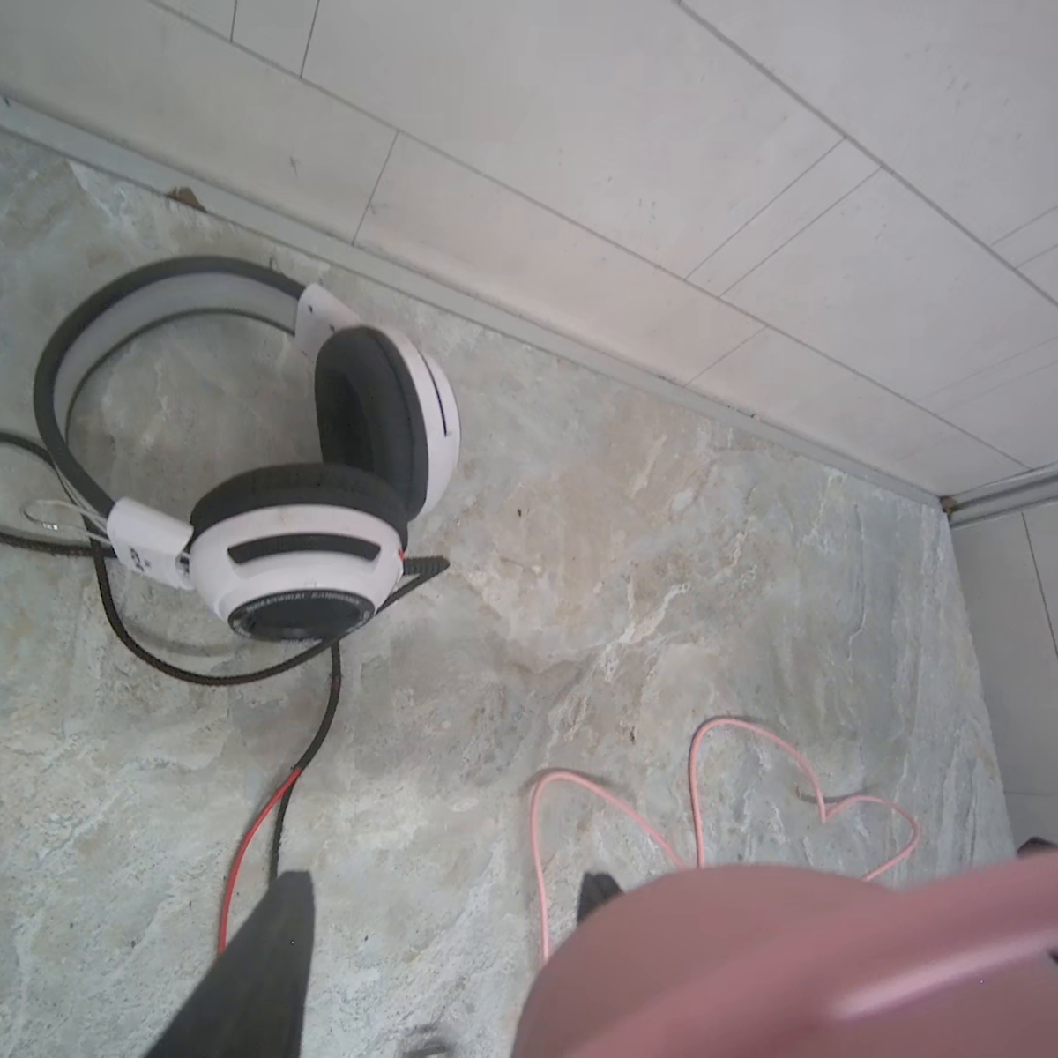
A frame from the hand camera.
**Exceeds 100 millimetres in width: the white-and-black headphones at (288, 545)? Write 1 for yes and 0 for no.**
1

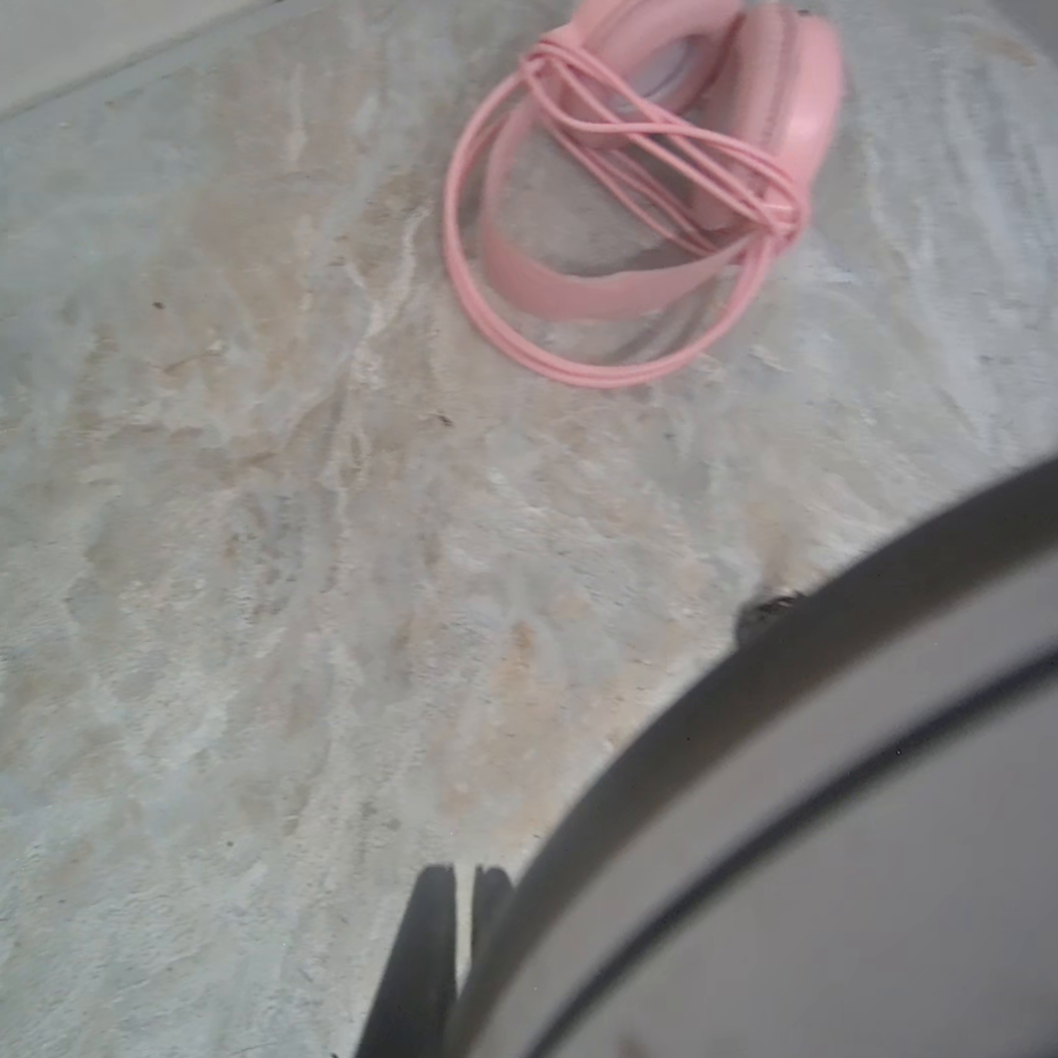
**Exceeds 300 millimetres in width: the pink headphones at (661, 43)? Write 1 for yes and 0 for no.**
0

